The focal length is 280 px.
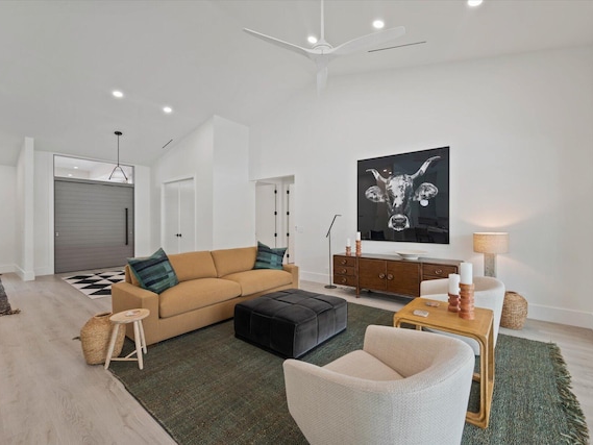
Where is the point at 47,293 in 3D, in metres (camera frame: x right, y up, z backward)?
(-4.25, -1.22, -5.11)

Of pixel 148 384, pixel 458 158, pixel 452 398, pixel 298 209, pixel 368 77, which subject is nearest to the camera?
pixel 452 398

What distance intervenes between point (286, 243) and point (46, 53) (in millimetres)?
5777

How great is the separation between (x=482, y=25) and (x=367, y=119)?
6.54 ft

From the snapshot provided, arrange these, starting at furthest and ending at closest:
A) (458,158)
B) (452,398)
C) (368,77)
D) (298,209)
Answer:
(298,209) > (368,77) > (458,158) > (452,398)

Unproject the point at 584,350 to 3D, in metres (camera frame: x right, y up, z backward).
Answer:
(2.73, -1.21, -2.53)

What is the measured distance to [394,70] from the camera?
4.44m

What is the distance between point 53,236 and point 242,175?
15.4 ft

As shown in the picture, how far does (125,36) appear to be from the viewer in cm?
396

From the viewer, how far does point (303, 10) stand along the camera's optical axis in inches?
132

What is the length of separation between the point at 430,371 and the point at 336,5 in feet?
11.8

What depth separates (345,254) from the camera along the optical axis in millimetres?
4633

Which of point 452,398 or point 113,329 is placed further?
point 113,329

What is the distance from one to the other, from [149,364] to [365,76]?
196 inches

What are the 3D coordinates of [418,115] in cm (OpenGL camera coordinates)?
(188, 164, -424)

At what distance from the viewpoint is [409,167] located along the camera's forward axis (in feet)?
14.2

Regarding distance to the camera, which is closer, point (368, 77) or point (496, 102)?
point (496, 102)

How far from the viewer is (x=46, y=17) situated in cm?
356

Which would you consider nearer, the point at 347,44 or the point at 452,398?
the point at 452,398

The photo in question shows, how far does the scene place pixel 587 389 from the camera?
6.47 ft

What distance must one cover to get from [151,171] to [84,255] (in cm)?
273

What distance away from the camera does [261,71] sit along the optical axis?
16.3ft

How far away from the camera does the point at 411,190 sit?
431cm
